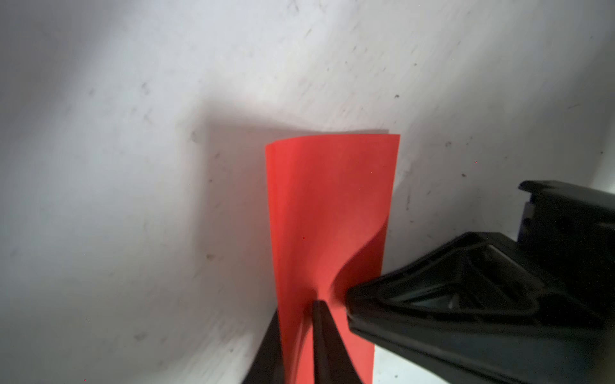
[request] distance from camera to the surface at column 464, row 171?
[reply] 11.2 cm.
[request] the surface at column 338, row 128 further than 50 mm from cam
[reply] Yes.
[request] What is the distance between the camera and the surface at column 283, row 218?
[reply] 8.1 cm.
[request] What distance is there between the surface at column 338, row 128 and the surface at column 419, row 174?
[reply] 4.8 cm.
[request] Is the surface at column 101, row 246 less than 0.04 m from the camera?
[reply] No.
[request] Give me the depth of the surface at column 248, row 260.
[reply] 8.6 cm.
